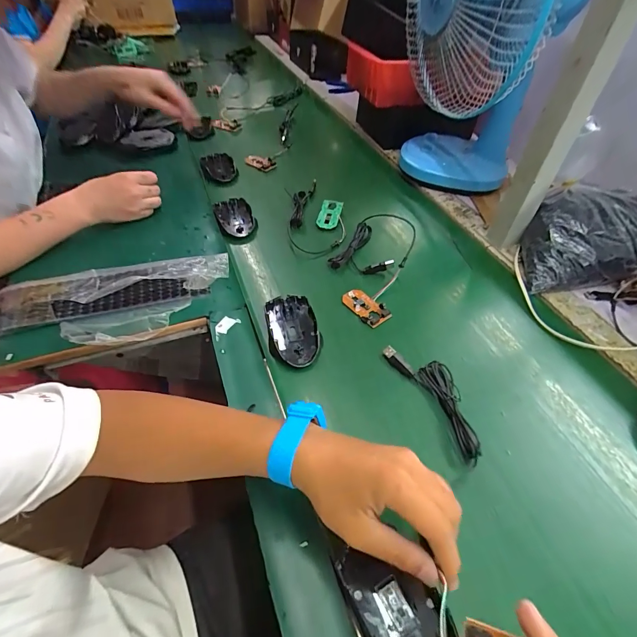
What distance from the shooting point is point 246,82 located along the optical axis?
1.128 meters

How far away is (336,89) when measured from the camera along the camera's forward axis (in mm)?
1143

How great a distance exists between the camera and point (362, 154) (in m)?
0.931

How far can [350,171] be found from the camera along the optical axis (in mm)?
912

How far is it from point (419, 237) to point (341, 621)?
64.5 cm

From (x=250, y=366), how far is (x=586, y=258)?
485 mm

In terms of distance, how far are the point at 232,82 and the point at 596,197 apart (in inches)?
40.99

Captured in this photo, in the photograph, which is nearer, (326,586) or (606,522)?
(326,586)

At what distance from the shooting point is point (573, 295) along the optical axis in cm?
52.1

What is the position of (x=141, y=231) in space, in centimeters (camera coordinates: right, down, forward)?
(-29.3, -14.5, 59.9)

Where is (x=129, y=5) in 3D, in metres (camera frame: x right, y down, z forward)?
(-0.641, -1.060, 1.226)

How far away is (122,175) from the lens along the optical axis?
0.559 metres

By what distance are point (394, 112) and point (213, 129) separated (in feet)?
1.441

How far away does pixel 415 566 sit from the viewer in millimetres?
232

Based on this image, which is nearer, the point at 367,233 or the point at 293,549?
the point at 293,549

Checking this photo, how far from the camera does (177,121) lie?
805 mm

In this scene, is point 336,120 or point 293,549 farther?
point 336,120

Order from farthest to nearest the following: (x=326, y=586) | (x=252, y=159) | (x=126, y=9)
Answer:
(x=126, y=9) > (x=252, y=159) > (x=326, y=586)

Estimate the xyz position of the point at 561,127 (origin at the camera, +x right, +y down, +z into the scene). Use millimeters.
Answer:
(300, -236, 447)

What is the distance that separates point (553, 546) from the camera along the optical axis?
356 millimetres

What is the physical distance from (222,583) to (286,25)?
178.1 cm

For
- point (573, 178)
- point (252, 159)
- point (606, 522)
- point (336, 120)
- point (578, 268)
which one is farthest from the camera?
point (336, 120)
